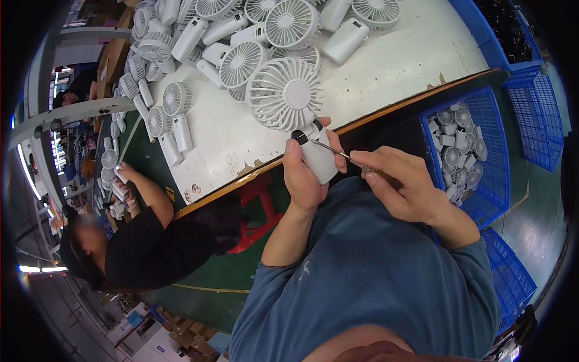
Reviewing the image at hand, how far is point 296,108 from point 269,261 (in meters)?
0.311

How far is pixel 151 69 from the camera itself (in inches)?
13.90

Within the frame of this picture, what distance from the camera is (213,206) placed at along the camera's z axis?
2.274 ft

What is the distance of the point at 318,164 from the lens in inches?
9.70

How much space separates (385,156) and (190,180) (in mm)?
467

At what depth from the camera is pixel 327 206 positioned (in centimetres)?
42.4

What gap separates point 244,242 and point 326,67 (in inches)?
34.73

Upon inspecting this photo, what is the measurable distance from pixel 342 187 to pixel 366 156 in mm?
274

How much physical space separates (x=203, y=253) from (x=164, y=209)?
256 mm

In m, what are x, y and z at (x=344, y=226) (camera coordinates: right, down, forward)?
(0.100, 0.093, 0.347)

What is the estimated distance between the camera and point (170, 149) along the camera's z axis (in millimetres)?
412

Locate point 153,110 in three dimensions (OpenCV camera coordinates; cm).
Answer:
(-38.8, -19.1, 38.4)

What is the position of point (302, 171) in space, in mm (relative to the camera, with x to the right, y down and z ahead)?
(12, -10, 230)

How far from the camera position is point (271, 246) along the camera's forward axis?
0.362 meters

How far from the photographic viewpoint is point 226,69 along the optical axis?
9.61 inches

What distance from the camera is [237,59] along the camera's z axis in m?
0.232

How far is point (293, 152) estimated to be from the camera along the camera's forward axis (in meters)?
0.215

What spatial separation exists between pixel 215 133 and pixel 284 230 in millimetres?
263
